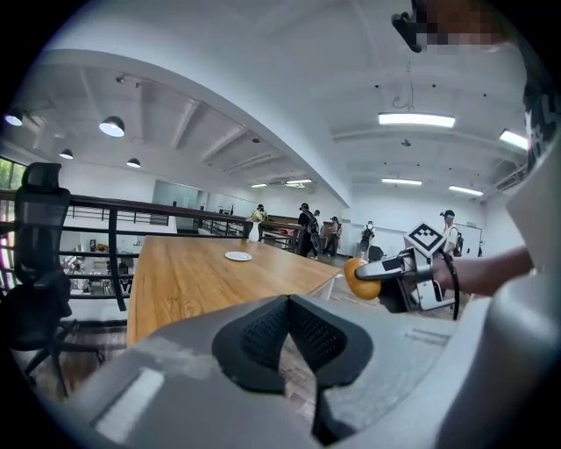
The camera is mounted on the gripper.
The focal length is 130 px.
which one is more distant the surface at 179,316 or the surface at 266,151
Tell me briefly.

It's the surface at 266,151.

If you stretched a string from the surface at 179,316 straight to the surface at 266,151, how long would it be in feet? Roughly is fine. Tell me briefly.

Just about 17 ft.

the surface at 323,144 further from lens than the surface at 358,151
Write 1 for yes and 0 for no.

0

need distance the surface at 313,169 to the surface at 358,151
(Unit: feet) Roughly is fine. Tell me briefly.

I get 7 ft.

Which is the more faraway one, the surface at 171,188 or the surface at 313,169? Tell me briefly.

Farther: the surface at 171,188

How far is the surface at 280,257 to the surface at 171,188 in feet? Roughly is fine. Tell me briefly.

Just about 22 ft.

